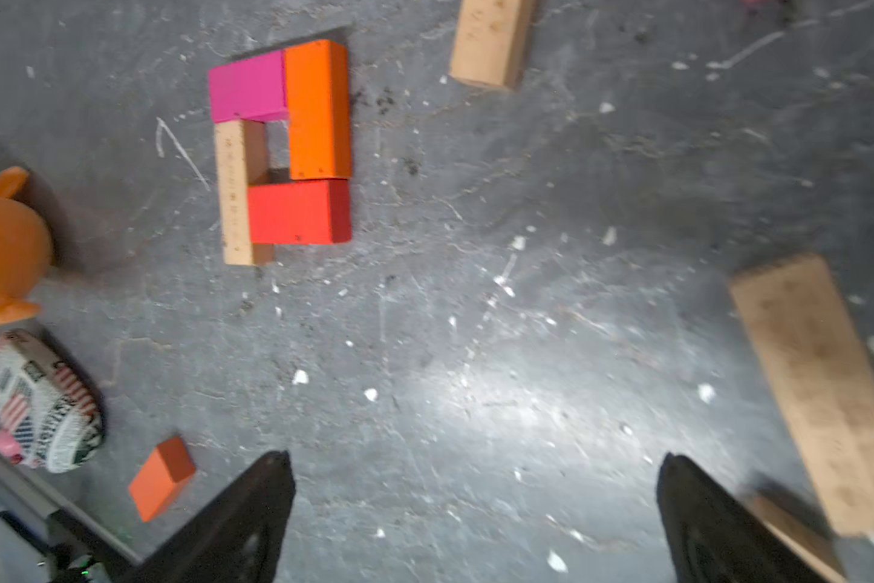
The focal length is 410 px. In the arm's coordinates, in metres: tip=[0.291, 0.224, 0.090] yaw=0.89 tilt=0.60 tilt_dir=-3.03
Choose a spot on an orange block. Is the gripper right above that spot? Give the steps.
Orange block: pixel (314, 62)
Where the gripper would land: (569, 361)
Gap right in the picture ≈ -0.119 m
Gap up in the picture ≈ 0.123 m
Picture right, in the arm's axes = (cos(yaw), sin(yaw)) = (cos(0.89), sin(0.89)) = (0.629, 0.777)
Picture up, in the arm's axes = (-sin(yaw), cos(yaw)) = (-0.777, 0.629)
Move = gap right × picture right + gap up × picture up = -0.119 × (0.629, 0.777) + 0.123 × (-0.777, 0.629) = (-0.170, -0.015) m
Target = tip + move = (0.291, 0.224) + (-0.170, -0.015) = (0.121, 0.209) m
Distance to move = √((-0.170)² + (-0.015)²) = 0.171 m
Lined up (within 0.02 m)? 0.171 ≥ 0.02, so no
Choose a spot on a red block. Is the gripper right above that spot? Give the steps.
Red block: pixel (298, 213)
Where the gripper would land: (569, 361)
Gap right in the picture ≈ -0.134 m
Gap up in the picture ≈ 0.056 m
Picture right, in the arm's axes = (cos(yaw), sin(yaw)) = (cos(0.89), sin(0.89)) = (0.629, 0.777)
Picture up, in the arm's axes = (-sin(yaw), cos(yaw)) = (-0.777, 0.629)
Move = gap right × picture right + gap up × picture up = -0.134 × (0.629, 0.777) + 0.056 × (-0.777, 0.629) = (-0.128, -0.069) m
Target = tip + move = (0.291, 0.224) + (-0.128, -0.069) = (0.163, 0.155) m
Distance to move = √((-0.128)² + (-0.069)²) = 0.145 m
Lined up (within 0.02 m)? 0.145 ≥ 0.02, so no
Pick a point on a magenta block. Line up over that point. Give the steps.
Magenta block: pixel (245, 84)
Where the gripper would land: (569, 361)
Gap right in the picture ≈ -0.169 m
Gap up in the picture ≈ 0.119 m
Picture right, in the arm's axes = (cos(yaw), sin(yaw)) = (cos(0.89), sin(0.89)) = (0.629, 0.777)
Picture up, in the arm's axes = (-sin(yaw), cos(yaw)) = (-0.777, 0.629)
Move = gap right × picture right + gap up × picture up = -0.169 × (0.629, 0.777) + 0.119 × (-0.777, 0.629) = (-0.199, -0.056) m
Target = tip + move = (0.291, 0.224) + (-0.199, -0.056) = (0.092, 0.168) m
Distance to move = √((-0.199)² + (-0.056)²) = 0.207 m
Lined up already (within 0.02 m)? 0.207 ≥ 0.02, so no
